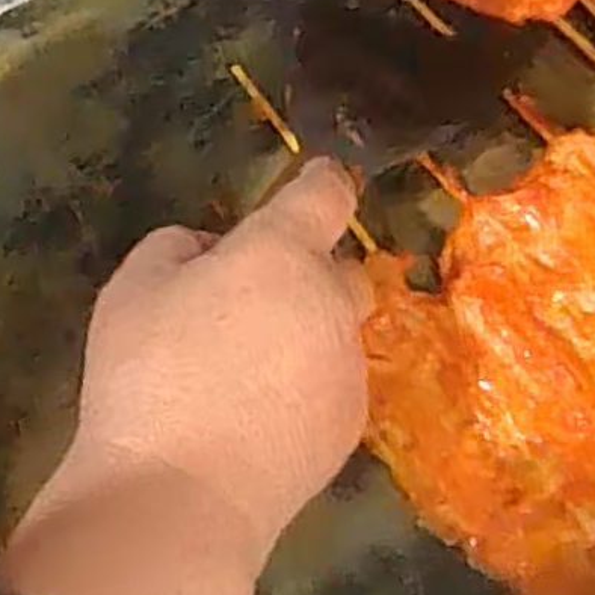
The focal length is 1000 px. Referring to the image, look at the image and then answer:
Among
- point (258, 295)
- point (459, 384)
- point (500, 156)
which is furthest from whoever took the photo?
point (500, 156)

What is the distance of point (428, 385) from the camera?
37.4cm

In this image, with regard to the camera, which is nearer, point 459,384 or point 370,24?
point 459,384

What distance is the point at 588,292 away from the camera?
14.93 inches

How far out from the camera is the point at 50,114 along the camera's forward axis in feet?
1.405

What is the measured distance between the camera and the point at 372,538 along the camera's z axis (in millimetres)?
357

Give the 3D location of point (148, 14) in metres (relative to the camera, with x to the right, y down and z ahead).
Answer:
(-0.065, -0.124, 0.441)

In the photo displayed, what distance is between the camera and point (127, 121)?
42.8 centimetres

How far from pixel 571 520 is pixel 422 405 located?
6.6 cm

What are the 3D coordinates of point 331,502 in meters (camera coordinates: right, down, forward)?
(0.012, 0.075, 0.363)

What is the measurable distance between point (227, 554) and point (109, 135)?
237mm

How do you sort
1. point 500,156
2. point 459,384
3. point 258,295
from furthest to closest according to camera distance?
point 500,156, point 459,384, point 258,295

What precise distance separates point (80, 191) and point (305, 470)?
190mm

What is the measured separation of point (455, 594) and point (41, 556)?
17.4cm

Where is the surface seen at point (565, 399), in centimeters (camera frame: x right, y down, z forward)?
(9.5, 3.7, 36.1)

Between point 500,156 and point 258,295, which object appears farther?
point 500,156

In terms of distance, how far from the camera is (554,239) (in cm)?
38.6

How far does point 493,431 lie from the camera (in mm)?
364

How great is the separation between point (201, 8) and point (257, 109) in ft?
0.188

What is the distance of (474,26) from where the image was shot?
1.398 ft

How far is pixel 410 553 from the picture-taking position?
35.5cm
